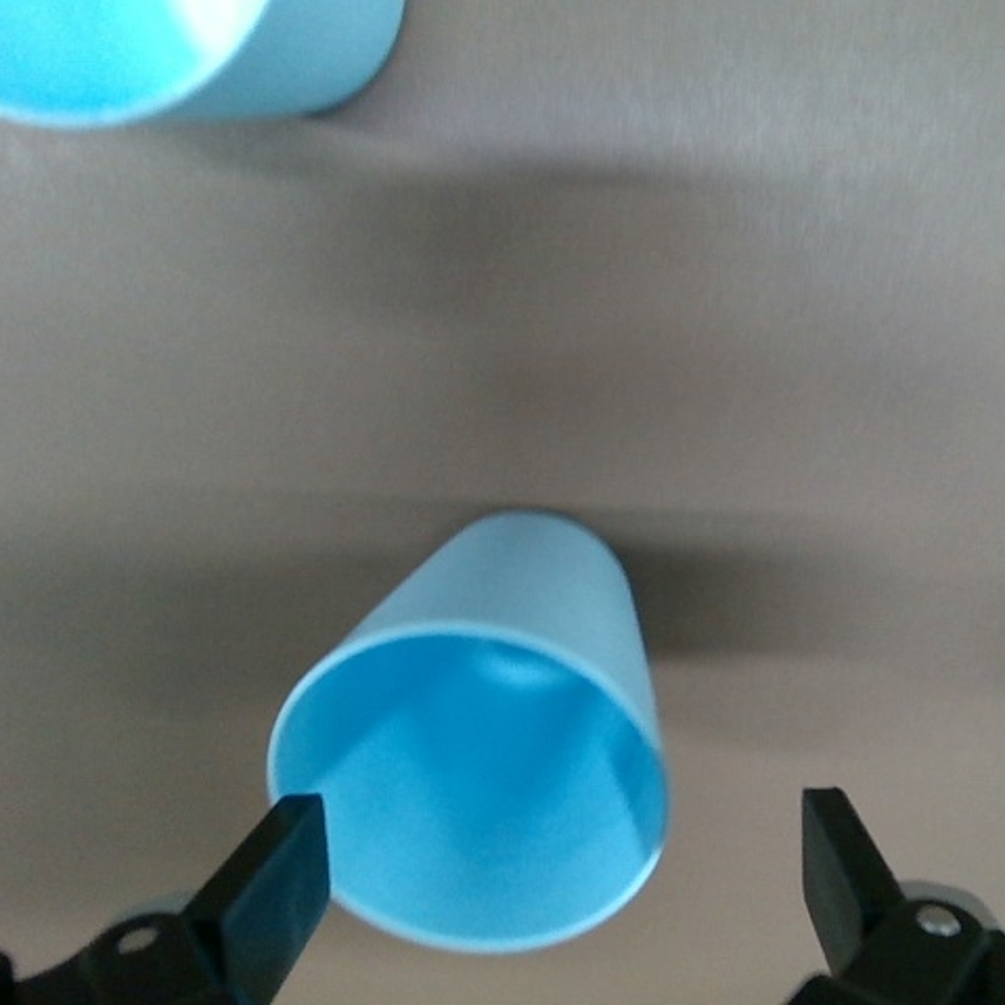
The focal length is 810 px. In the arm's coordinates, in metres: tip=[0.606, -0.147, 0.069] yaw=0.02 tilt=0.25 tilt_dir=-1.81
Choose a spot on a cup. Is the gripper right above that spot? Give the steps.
Cup: pixel (474, 738)
Spot straight below the gripper: (596, 627)
Gap right in the picture ≈ -0.030 m
Gap up in the picture ≈ -0.018 m
Picture right, in the arm's axes = (cos(yaw), sin(yaw)) = (cos(0.02), sin(0.02)) = (1.000, 0.020)
Picture up, in the arm's axes = (-sin(yaw), cos(yaw)) = (-0.020, 1.000)
Move = gap right × picture right + gap up × picture up = -0.030 × (1.000, 0.020) + (-0.018) × (-0.020, 1.000) = (-0.030, -0.019) m
Target = tip + move = (0.606, -0.147) + (-0.030, -0.019) = (0.576, -0.166) m
Distance to move = √((-0.030)² + (-0.019)²) = 0.036 m
Lined up (within 0.02 m)? 0.036 ≥ 0.02, so no
